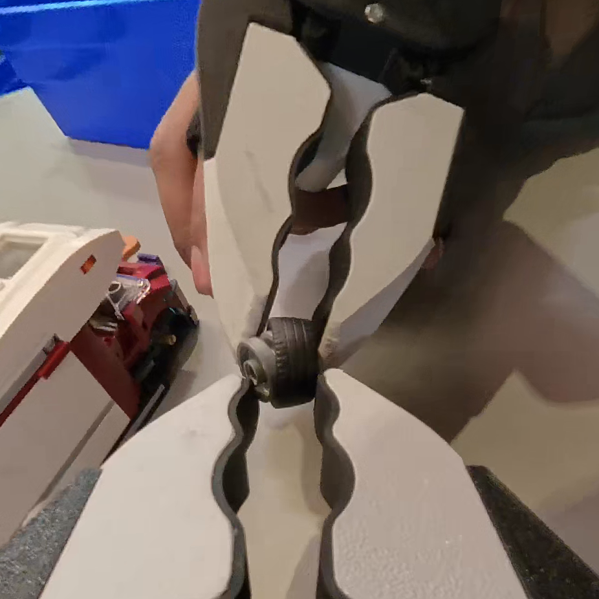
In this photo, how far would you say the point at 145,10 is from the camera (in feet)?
1.111

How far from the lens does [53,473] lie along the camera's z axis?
0.189m

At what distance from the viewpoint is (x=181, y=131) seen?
197 millimetres

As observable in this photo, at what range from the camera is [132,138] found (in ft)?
1.495

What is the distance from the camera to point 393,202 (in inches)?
6.39

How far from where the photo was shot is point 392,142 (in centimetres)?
16.7

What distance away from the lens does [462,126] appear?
0.174m

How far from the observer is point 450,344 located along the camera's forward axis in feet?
0.741
